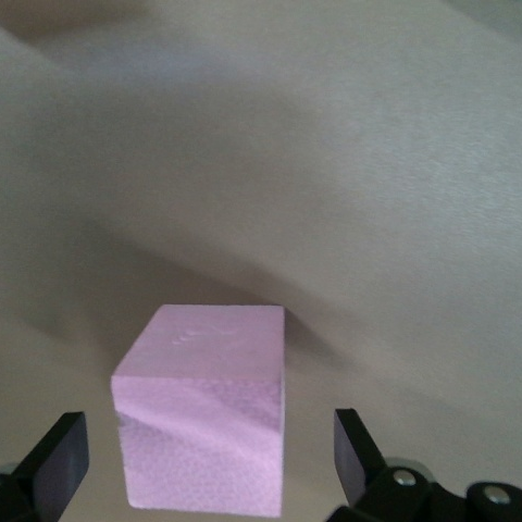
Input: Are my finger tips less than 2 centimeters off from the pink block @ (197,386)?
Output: nope
